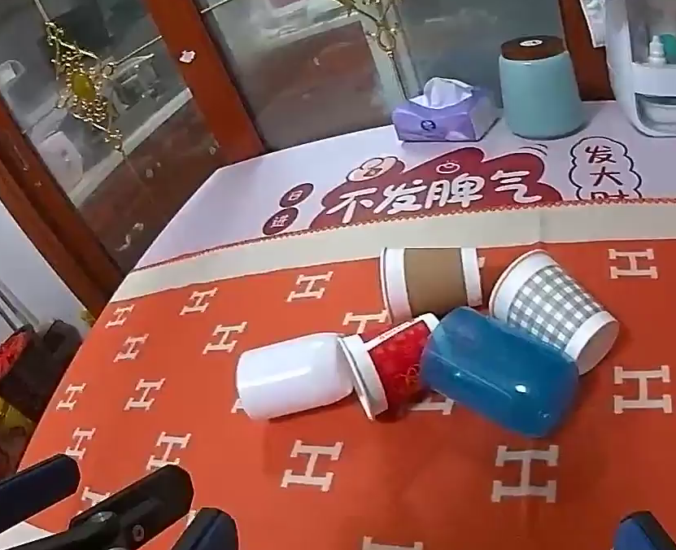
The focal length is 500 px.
Measured from the camera, the surface at 127,405 is 22 inches away.
From where the picture was taken, the surface at 186,127 is about 83 inches away.
Relative to the surface at 552,475, the surface at 353,10 is further back by 19 inches.
